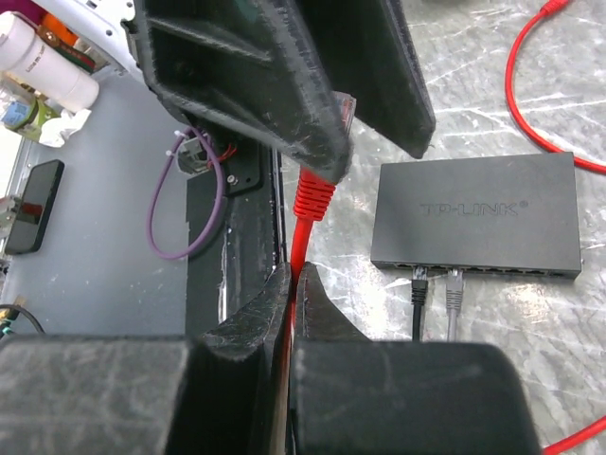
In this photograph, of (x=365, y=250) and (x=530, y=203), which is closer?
(x=530, y=203)

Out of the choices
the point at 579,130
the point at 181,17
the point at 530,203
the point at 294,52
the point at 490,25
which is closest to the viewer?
the point at 294,52

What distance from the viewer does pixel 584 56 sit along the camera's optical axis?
34.7 centimetres

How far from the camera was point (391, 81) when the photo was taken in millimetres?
115

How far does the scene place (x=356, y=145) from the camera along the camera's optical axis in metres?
0.419

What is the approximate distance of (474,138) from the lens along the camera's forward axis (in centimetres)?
36.3

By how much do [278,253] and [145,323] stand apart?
0.191 meters

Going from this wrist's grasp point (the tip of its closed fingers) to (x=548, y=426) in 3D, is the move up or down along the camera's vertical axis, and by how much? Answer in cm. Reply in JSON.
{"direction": "down", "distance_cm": 12.4}

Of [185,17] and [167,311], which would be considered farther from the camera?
[167,311]

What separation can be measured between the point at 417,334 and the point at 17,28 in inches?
28.66

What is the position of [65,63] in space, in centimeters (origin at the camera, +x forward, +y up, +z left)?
(64.8, 28.4, 42.9)

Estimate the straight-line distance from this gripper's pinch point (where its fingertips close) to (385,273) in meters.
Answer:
0.218

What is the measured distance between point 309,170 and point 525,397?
90mm

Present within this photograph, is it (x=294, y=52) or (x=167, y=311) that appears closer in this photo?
(x=294, y=52)

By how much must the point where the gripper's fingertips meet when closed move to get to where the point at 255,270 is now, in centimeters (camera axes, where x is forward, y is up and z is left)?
(26.2, -3.1, 5.5)

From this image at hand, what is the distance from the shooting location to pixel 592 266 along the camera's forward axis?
11.22 inches

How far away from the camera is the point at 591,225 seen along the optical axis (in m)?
0.296

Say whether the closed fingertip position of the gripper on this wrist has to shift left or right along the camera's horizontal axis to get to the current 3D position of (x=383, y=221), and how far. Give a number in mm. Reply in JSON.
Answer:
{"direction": "right", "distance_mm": 73}

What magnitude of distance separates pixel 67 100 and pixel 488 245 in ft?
2.409

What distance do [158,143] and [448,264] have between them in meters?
0.461

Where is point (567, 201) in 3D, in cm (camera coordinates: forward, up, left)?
(28.6, 1.9, -20.0)

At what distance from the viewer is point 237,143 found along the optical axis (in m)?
0.480

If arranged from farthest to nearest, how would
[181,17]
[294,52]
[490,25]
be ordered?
[490,25] → [181,17] → [294,52]

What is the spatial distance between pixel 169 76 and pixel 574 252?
292 millimetres

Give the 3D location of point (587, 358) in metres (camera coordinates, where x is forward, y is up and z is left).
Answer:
(0.266, -0.096, -0.201)

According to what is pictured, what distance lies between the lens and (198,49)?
0.132m

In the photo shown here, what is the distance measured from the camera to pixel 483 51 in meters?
0.395
